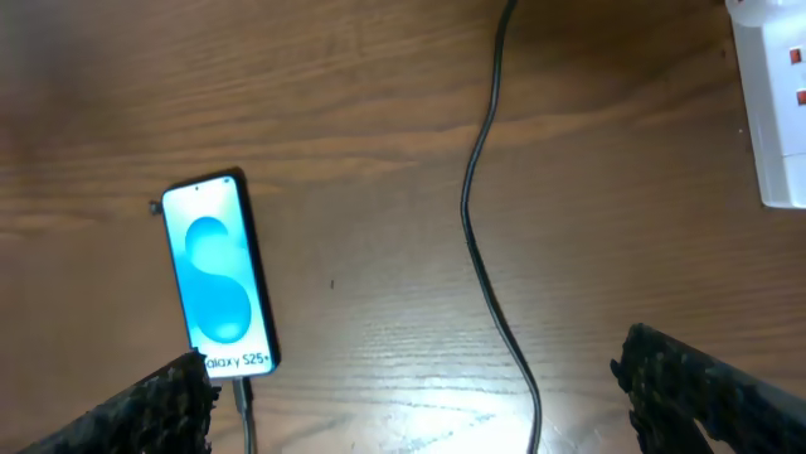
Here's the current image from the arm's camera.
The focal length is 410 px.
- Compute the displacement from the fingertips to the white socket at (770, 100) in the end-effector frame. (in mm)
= right 200; up 42; forward 157
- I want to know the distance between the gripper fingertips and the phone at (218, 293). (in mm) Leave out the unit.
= 265
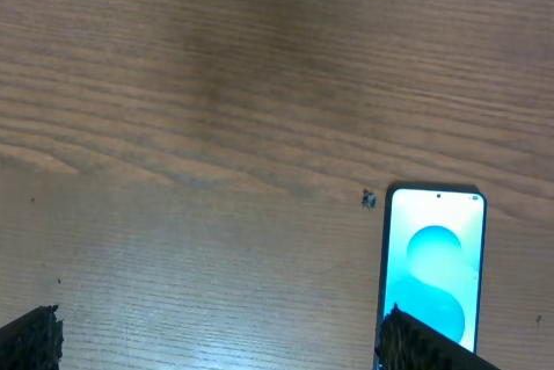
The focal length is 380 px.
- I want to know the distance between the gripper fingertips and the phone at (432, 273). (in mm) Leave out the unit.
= 247
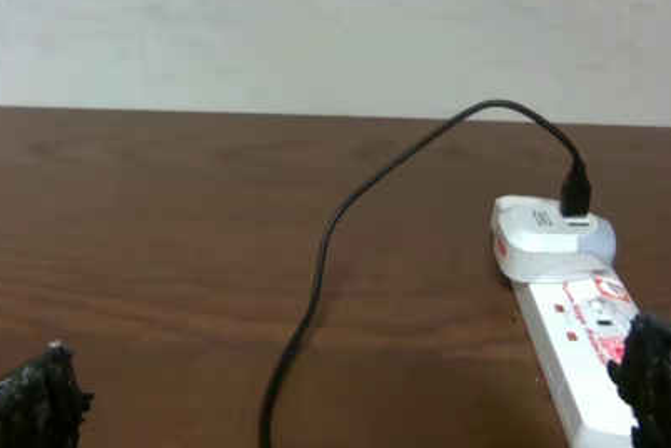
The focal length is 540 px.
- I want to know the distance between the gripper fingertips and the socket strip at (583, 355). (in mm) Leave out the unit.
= 234
